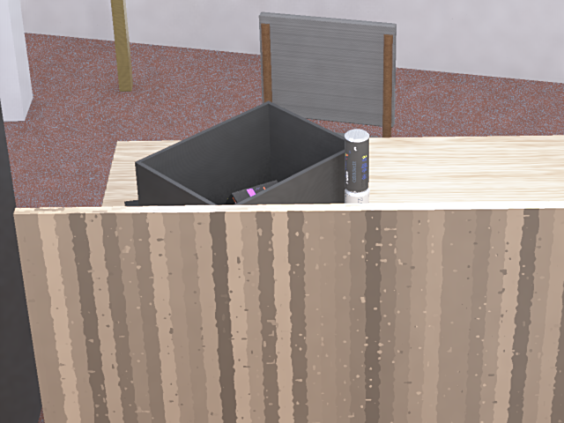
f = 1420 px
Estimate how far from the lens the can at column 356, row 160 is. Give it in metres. 3.03
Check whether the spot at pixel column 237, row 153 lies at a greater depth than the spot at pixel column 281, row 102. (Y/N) N.
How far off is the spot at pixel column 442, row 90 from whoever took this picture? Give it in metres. 5.69
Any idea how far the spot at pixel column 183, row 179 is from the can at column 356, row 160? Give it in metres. 0.43
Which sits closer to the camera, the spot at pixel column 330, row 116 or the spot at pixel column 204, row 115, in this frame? spot at pixel column 330, row 116
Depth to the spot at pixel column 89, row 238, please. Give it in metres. 2.50
